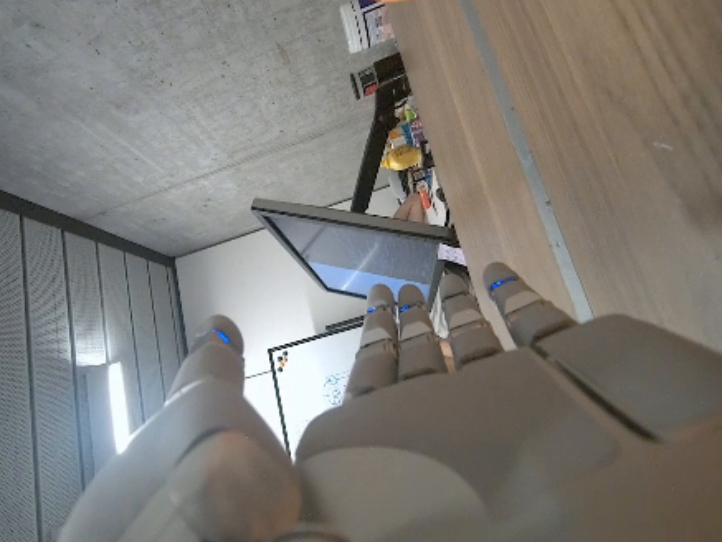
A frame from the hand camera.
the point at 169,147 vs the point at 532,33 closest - the point at 532,33
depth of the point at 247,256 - 2.43 m
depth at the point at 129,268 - 2.02 m
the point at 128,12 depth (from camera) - 0.95 m
